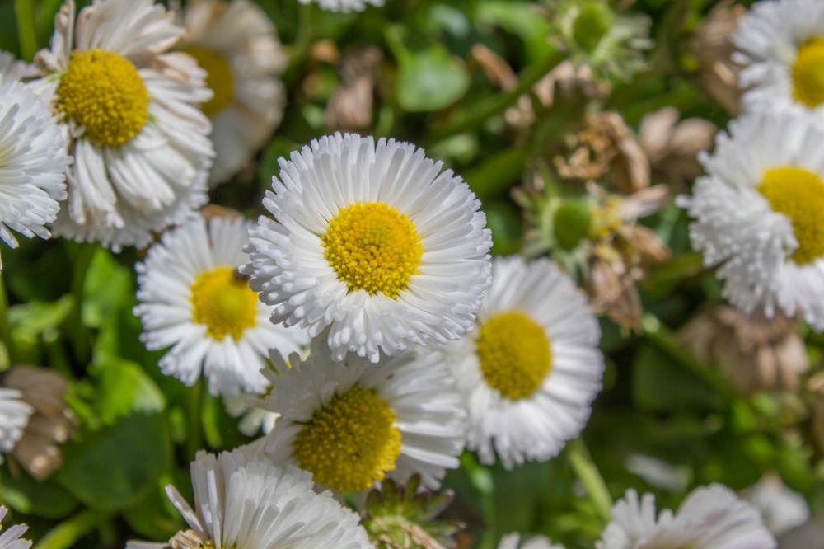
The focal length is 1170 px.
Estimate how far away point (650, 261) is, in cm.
14.6
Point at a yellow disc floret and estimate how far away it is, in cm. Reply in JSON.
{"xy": [349, 441], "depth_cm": 10.9}
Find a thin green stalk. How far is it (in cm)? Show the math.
Position in the image: (590, 477)
Endpoints: (572, 440), (610, 519)
Span in the image = sqrt((610 - 572)^2 + (519 - 440)^2) = 88 px
Real span ≈ 1.1 cm
Distance from the camera = focal length * real span / span in the image = 1170 * 1.1 / 88 = 14.6 cm
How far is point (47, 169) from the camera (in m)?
0.106
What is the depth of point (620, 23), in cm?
14.0
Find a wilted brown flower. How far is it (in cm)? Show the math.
Position in the image: (749, 348)
Endpoints: (686, 325), (808, 368)
Span in the image = sqrt((808 - 686)^2 + (368 - 325)^2) = 129 px
Real span ≈ 1.6 cm
Distance from the camera = focal length * real span / span in the image = 1170 * 1.6 / 129 = 14.5 cm
